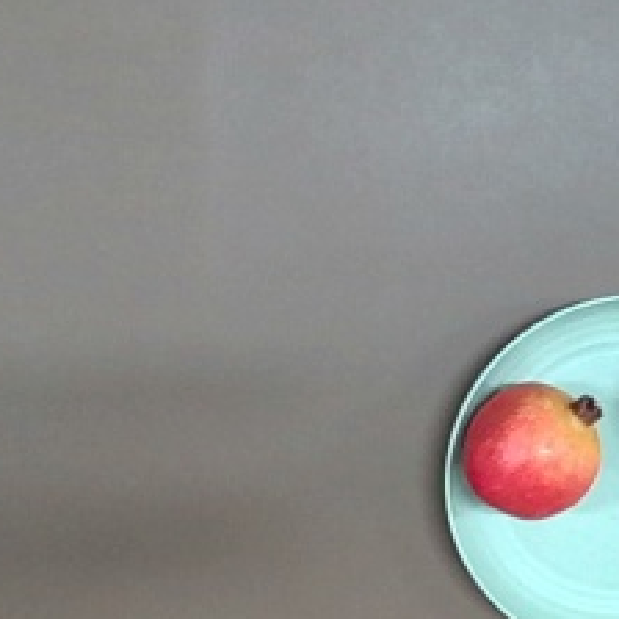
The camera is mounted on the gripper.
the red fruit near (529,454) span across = 8 cm
